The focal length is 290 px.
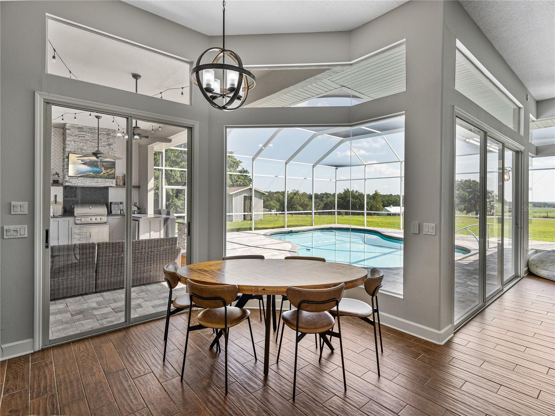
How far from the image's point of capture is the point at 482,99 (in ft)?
12.7

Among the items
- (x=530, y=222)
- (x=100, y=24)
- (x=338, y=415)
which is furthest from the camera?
(x=530, y=222)

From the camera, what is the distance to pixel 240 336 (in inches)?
118

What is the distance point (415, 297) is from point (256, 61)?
3434 mm

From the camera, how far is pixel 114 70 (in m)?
3.18

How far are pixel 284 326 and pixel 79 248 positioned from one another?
2.32 m

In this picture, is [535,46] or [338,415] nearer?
[338,415]

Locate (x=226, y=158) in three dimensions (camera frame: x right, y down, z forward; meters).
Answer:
(-0.70, -0.67, 3.96)

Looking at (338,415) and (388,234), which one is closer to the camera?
(338,415)

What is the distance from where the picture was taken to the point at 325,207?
13.3 ft

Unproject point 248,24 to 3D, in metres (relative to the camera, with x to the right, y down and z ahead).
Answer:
(-0.36, -2.25, 3.57)

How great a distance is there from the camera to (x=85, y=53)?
299 cm

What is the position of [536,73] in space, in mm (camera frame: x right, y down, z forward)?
(4328, -2255, 4863)

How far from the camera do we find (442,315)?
2928 mm

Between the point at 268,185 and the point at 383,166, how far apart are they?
154 centimetres

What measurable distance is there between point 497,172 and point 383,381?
12.6 feet

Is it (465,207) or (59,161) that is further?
(465,207)

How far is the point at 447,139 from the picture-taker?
297cm

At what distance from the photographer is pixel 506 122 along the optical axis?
15.4 feet

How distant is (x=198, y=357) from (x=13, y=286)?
5.79ft

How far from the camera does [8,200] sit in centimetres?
255

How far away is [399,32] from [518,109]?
3.68 meters

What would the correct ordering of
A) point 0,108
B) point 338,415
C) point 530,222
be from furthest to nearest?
point 530,222, point 0,108, point 338,415
